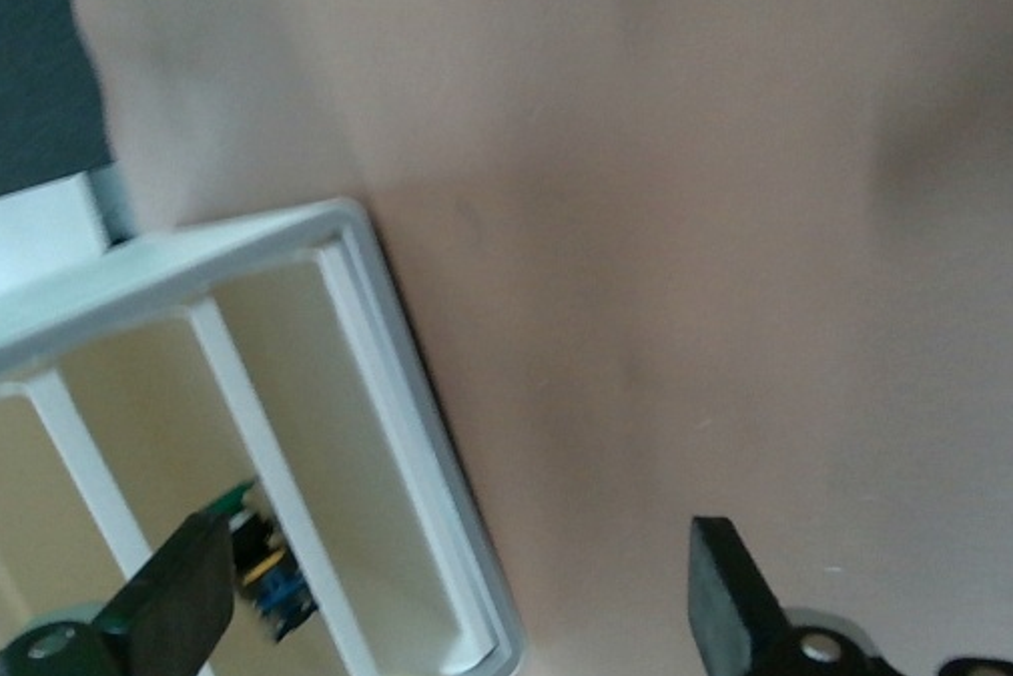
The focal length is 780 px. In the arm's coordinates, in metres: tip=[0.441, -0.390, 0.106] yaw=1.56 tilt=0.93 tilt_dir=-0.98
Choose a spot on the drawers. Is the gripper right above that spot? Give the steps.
Drawers: pixel (263, 436)
Spot straight below the gripper: (763, 328)
Gap right in the image ≈ -0.183 m
Gap up in the image ≈ -0.112 m
Image right, in the arm's axes = (cos(yaw), sin(yaw)) = (cos(1.56), sin(1.56)) = (0.011, 1.000)
Image up, in the arm's axes = (-sin(yaw), cos(yaw)) = (-1.000, 0.011)
Move = gap right * image right + gap up * image up = -0.183 * (0.011, 1.000) + (-0.112) * (-1.000, 0.011) = (0.110, -0.184) m
Goal = tip + move = (0.441, -0.390) + (0.110, -0.184) = (0.551, -0.574) m
Distance to move = sqrt(0.110^2 + (-0.184)^2) = 0.214 m
Lined up (within 0.02 m)? 0.214 >= 0.02, so no
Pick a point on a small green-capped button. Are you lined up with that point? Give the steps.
Small green-capped button: pixel (271, 572)
Spot straight below the gripper: (763, 328)
Gap right in the image ≈ -0.186 m
Gap up in the image ≈ -0.202 m
Image right, in the arm's axes = (cos(yaw), sin(yaw)) = (cos(1.56), sin(1.56)) = (0.011, 1.000)
Image up, in the arm's axes = (-sin(yaw), cos(yaw)) = (-1.000, 0.011)
Move = gap right * image right + gap up * image up = -0.186 * (0.011, 1.000) + (-0.202) * (-1.000, 0.011) = (0.200, -0.188) m
Goal = tip + move = (0.441, -0.390) + (0.200, -0.188) = (0.641, -0.578) m
Distance to move = sqrt(0.200^2 + (-0.188)^2) = 0.274 m
Lined up (within 0.02 m)? 0.274 >= 0.02, so no
